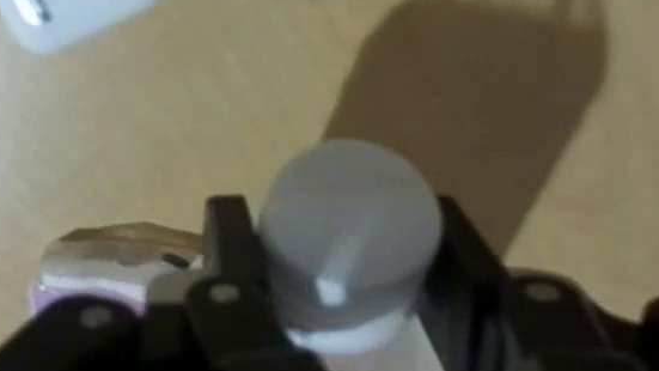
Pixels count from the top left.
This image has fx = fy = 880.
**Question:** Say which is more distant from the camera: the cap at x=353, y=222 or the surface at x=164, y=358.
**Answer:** cap at x=353, y=222

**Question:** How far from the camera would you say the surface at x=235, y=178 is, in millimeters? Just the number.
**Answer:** 299

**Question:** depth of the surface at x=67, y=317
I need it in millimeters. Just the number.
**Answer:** 115

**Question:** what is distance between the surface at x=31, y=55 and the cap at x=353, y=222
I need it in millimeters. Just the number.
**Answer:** 162

